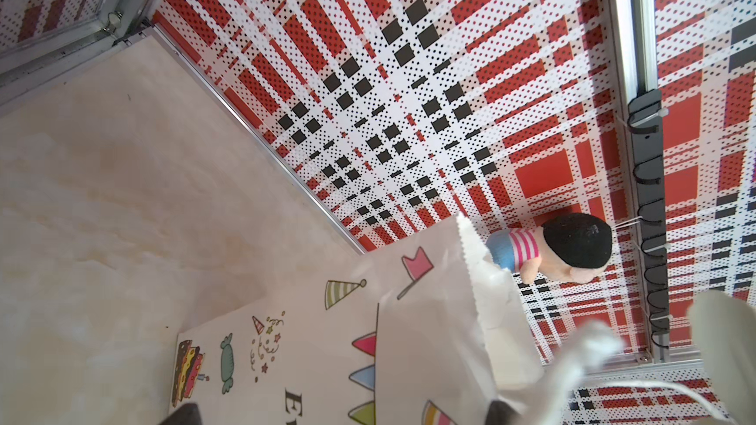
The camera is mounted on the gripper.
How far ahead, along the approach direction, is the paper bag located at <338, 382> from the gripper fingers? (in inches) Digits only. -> 1.2
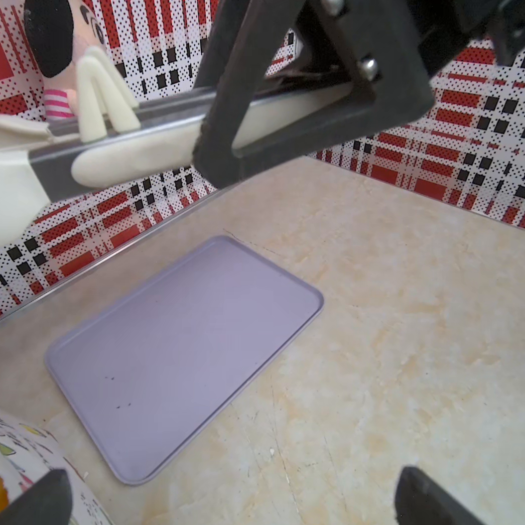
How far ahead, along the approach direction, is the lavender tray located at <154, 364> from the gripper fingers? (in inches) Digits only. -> 12.9
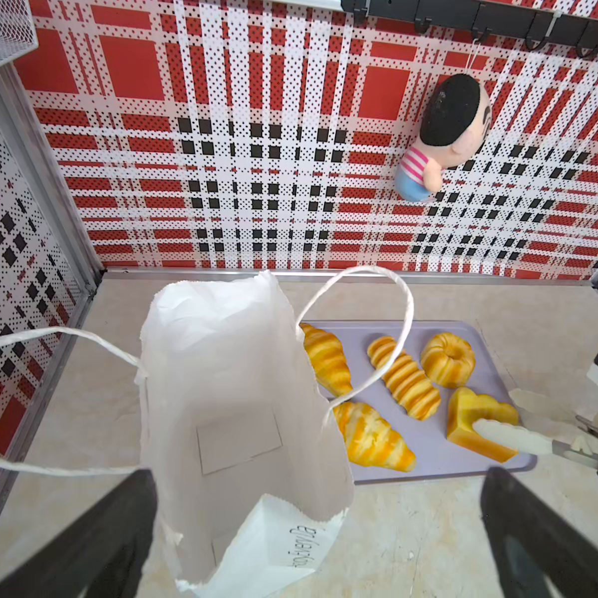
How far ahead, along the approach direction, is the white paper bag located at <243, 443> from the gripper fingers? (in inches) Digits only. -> 10.8
